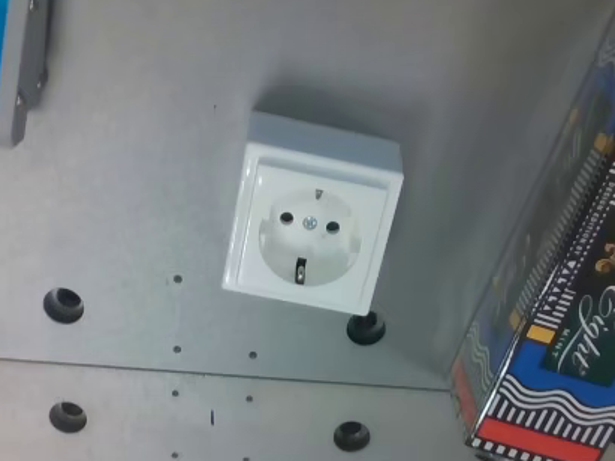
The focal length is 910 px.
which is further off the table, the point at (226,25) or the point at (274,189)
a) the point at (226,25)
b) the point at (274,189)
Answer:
b
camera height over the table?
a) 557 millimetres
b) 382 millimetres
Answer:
b
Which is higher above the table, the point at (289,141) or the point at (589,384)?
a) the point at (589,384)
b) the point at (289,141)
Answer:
a
